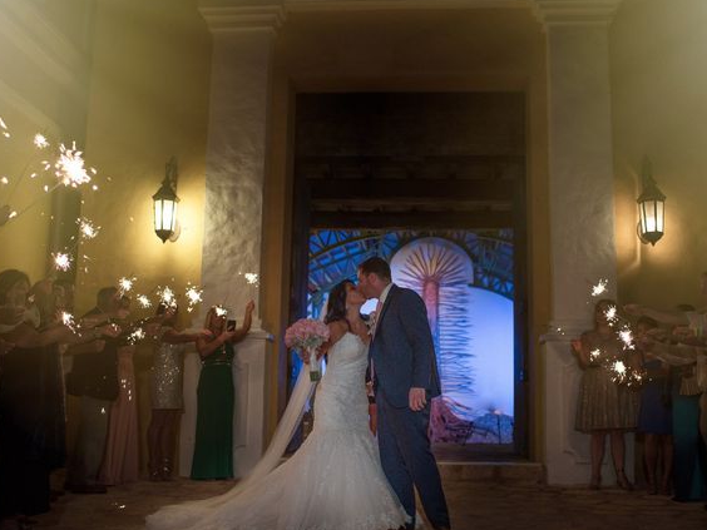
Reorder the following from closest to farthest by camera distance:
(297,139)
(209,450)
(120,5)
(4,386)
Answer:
(4,386) → (209,450) → (120,5) → (297,139)

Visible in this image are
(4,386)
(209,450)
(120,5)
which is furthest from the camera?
(120,5)

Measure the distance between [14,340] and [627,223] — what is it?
243 inches

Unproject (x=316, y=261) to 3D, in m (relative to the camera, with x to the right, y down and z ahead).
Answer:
(-0.97, -0.10, 21.02)

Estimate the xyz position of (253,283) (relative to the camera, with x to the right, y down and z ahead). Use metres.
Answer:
(-1.00, 0.19, 8.01)

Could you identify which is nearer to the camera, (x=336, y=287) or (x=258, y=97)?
(x=336, y=287)

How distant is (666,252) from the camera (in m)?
8.03

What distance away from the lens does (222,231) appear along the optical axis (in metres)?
8.15

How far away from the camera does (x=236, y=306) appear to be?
801 cm

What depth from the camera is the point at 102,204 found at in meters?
8.52

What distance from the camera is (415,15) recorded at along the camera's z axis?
875 centimetres

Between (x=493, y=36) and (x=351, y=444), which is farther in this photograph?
(x=493, y=36)

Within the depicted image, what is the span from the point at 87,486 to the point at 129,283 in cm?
228

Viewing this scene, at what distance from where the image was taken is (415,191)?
13118 mm

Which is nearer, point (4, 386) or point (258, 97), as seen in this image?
point (4, 386)

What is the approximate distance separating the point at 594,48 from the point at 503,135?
2.99 m

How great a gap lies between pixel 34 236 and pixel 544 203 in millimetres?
5352

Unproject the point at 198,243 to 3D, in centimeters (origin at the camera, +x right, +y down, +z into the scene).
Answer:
(-164, -22, 847)

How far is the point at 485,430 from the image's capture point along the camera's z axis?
19421 mm

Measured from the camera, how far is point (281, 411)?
29.1 feet

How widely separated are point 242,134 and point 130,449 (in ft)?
10.9

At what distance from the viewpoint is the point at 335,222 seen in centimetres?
1474

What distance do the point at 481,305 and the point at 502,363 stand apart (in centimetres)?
164
